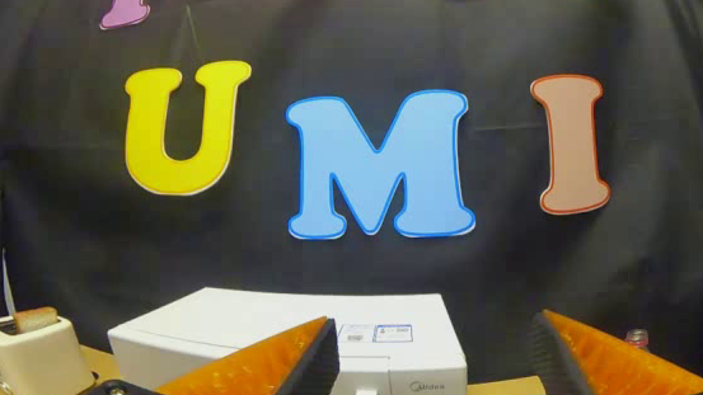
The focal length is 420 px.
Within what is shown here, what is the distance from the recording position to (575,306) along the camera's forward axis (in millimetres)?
670

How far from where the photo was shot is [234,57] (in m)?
0.82

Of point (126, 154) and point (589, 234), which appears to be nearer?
point (589, 234)

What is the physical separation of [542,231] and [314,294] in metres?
0.44

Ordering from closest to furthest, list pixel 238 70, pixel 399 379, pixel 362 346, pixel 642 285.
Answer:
pixel 399 379
pixel 362 346
pixel 642 285
pixel 238 70

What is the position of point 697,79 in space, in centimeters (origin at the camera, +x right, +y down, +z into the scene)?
(65.9, -25.2, 56.8)

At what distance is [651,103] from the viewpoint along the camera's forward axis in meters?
0.63

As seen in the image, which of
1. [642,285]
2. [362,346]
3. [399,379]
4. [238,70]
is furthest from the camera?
[238,70]

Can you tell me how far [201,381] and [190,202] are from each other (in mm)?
751

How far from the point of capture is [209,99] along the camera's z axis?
2.679ft

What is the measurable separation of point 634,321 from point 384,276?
0.49 meters

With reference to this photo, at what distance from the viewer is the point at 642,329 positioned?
23.90 inches

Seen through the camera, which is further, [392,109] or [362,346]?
[392,109]

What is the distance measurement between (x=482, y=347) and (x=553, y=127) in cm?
49.2

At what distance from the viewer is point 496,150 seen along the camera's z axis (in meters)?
0.71

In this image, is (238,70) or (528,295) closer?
(528,295)

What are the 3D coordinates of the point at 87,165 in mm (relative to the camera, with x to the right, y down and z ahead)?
(-625, -62, 828)

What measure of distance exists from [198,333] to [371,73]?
597mm

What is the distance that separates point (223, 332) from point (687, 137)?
840 millimetres

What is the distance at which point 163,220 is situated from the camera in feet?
2.65

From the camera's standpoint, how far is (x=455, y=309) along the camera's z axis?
0.72m

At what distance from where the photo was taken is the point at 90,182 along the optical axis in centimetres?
82.5

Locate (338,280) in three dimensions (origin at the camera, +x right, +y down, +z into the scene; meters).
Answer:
(-0.028, 0.176, 0.764)
